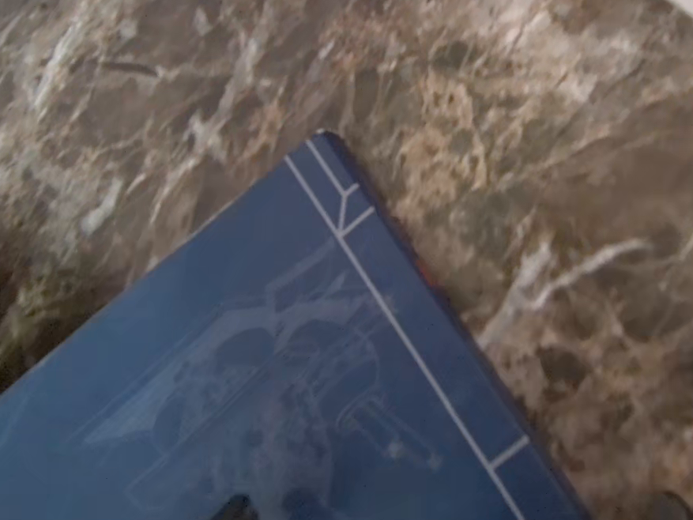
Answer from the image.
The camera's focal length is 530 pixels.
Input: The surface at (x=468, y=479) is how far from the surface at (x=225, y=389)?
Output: 2.0 in
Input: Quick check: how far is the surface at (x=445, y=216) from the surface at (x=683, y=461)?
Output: 2.5 in
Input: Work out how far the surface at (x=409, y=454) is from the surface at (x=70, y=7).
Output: 5.2 in
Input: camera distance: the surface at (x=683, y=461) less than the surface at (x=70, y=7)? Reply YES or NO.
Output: YES
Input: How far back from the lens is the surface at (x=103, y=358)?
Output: 5.1 in
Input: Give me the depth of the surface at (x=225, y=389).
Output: 4.7 in
